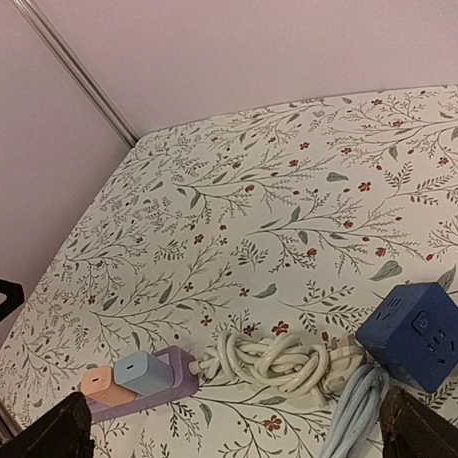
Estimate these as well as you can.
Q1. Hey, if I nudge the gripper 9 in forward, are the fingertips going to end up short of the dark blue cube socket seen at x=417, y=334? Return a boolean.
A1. False

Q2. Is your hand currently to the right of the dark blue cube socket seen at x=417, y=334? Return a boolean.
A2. False

